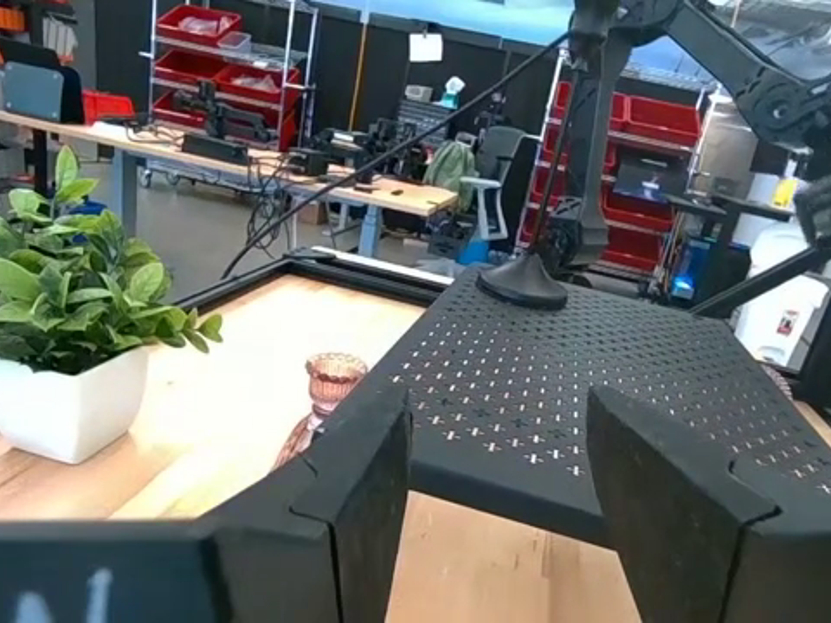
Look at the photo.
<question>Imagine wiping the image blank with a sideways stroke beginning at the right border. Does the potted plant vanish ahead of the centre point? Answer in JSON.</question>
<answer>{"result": "no"}</answer>
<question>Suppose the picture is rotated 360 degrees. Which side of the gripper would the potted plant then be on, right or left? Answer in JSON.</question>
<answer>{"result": "left"}</answer>
